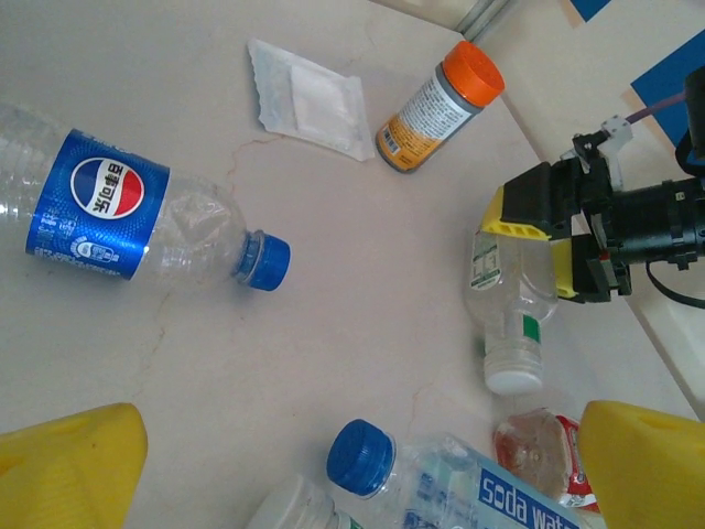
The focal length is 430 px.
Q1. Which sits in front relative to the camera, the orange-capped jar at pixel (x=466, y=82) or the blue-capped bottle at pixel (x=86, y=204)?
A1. The blue-capped bottle.

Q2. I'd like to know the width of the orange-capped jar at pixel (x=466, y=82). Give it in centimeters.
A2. Approximately 4.5 cm.

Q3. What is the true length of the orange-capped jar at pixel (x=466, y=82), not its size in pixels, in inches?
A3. Approximately 4.5 in.

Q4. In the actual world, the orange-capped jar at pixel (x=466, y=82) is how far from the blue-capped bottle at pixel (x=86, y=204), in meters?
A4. Approximately 0.270 m.

